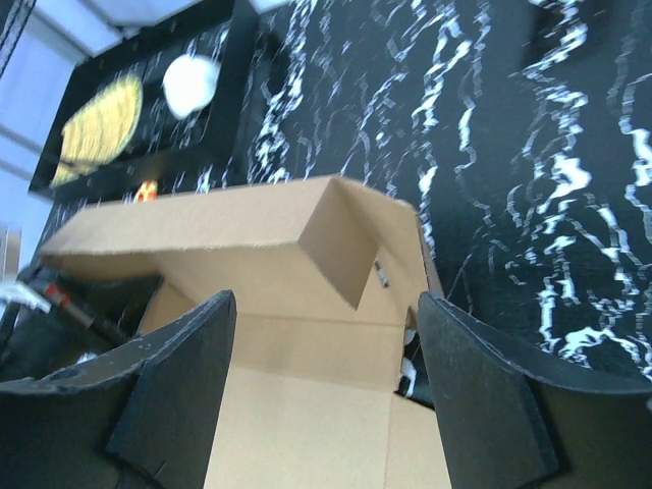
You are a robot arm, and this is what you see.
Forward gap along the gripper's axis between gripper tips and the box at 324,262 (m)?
0.061m.
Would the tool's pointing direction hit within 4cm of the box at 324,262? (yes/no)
no
